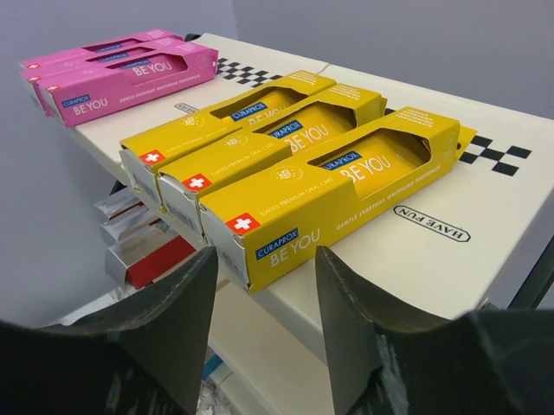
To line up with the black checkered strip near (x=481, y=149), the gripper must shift right.
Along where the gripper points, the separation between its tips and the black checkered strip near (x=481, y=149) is 9.8 cm.
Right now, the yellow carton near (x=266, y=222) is 1.9 cm from the gripper tips.
